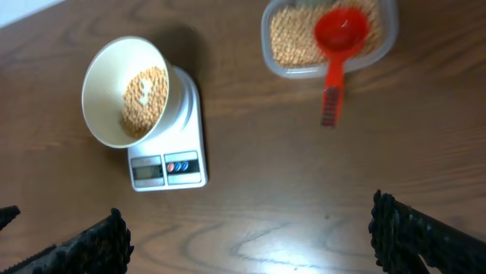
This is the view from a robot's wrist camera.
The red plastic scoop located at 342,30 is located 31.8cm from the end effector's fingertips.
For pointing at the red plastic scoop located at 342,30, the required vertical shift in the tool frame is up.
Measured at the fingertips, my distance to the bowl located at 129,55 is 38.9cm.
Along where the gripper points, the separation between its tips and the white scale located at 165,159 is 30.3cm.
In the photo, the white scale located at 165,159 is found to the left of the gripper.
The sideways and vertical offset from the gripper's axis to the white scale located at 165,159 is 13.3cm left and 14.6cm down.
